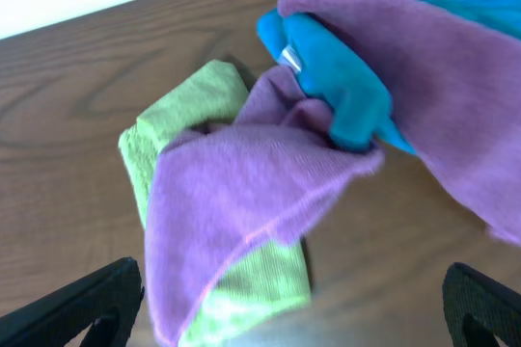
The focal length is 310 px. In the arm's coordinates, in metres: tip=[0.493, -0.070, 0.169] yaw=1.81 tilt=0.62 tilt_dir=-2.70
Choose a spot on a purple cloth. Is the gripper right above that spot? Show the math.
Purple cloth: at (483, 91)
Going straight down, the gripper lands at: (319, 249)
Error right in the image ≈ 0.112 m
Error up in the image ≈ 0.108 m
Image right, in the arm's axes = (cos(yaw), sin(yaw)) = (cos(1.81), sin(1.81)) = (-0.237, 0.972)
Image up, in the arm's axes = (-sin(yaw), cos(yaw)) = (-0.972, -0.237)
Move = error right · image right + error up · image up = 0.112 · (-0.237, 0.972) + 0.108 · (-0.972, -0.237) = (-0.132, 0.083) m
New position = tip + move = (0.493, -0.070) + (-0.132, 0.083) = (0.361, 0.013) m
Distance to move = √((-0.132)² + 0.083²) = 0.156 m
Lined up (within 0.02 m)? 0.156 ≥ 0.02, so no
